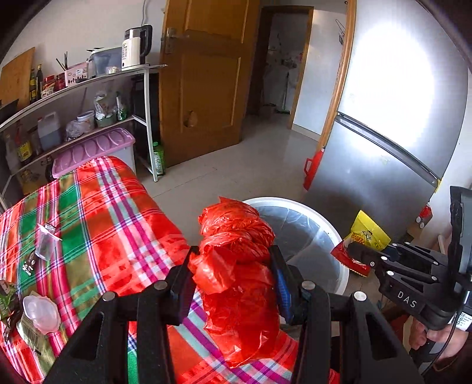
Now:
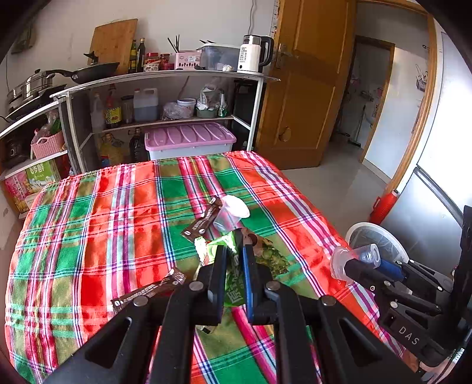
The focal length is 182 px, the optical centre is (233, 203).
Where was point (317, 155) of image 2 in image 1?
[235, 132]
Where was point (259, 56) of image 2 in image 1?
[140, 47]
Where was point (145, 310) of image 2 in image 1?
on the gripper
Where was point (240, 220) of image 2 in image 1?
[60, 243]
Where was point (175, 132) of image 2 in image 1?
[79, 150]
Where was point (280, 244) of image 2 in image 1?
[85, 265]
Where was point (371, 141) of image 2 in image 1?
[297, 105]
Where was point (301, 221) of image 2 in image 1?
[118, 229]
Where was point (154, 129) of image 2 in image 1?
[62, 153]
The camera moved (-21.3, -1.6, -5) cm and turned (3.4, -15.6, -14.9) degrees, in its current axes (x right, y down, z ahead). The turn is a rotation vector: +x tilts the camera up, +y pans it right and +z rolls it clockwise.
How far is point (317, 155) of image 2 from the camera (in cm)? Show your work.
In image 1: (235, 132)
Lens distortion: too large to triangulate
Depth by eye ≈ 153.7 cm
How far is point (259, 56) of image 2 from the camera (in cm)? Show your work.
In image 1: (140, 47)
Lens distortion: too large to triangulate
Depth by eye ≈ 68.6 cm
